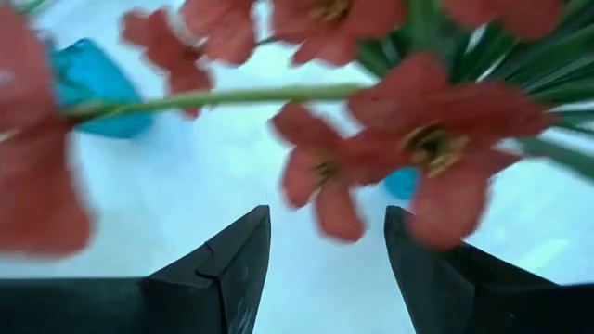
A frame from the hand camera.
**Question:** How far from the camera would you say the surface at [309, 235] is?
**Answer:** Approximately 0.290 metres.

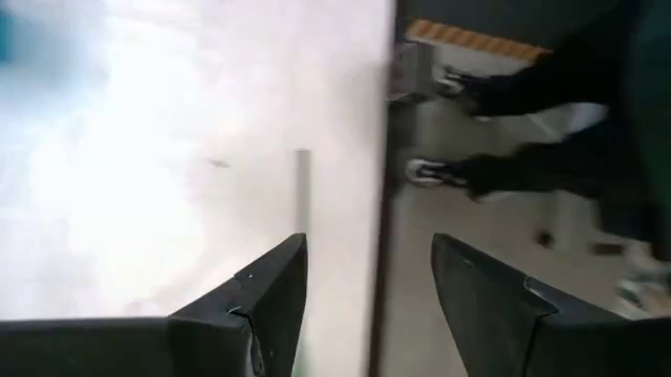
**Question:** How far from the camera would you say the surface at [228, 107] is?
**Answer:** Approximately 0.289 metres.

